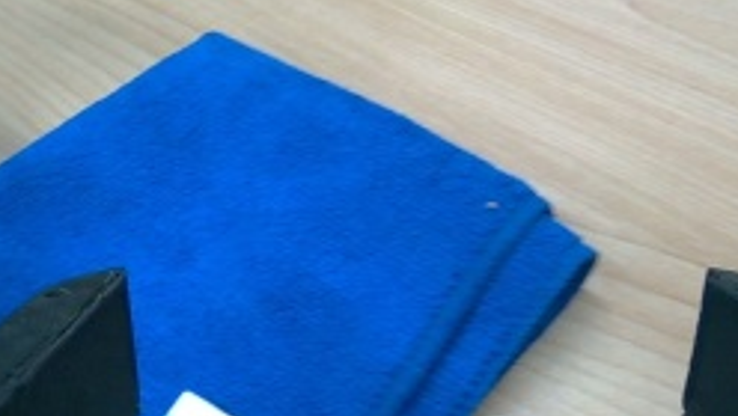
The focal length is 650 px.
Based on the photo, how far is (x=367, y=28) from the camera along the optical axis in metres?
0.26

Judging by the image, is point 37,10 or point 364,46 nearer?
point 364,46

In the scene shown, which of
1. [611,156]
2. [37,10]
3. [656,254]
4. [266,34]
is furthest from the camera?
[37,10]

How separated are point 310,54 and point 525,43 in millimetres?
80

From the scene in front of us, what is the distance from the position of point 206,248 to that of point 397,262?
0.178 feet

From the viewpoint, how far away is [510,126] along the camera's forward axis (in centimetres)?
21.4

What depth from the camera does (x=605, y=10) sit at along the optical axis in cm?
24.7

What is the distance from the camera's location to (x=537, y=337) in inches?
6.36

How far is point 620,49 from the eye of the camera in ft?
0.76

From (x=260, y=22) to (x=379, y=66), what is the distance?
6.2cm

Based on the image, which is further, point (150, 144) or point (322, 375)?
point (150, 144)

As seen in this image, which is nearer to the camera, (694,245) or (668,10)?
(694,245)

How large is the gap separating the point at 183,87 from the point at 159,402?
0.10 metres

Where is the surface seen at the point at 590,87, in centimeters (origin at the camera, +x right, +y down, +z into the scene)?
(7.4, -4.0, 22.0)

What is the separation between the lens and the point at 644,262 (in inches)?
6.85

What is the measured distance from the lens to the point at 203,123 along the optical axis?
198 mm

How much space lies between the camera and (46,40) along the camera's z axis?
0.934 feet

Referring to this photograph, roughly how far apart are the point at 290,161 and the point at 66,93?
0.12 metres

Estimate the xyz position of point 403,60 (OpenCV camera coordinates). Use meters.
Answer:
(0.012, -0.054, 0.243)

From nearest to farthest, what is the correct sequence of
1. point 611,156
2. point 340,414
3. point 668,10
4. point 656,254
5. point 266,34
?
point 340,414 → point 656,254 → point 611,156 → point 668,10 → point 266,34

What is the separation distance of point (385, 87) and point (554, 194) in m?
0.07

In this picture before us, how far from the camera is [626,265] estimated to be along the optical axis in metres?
0.17

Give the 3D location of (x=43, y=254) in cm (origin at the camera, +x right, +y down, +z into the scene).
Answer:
(-9.2, 1.3, 17.9)
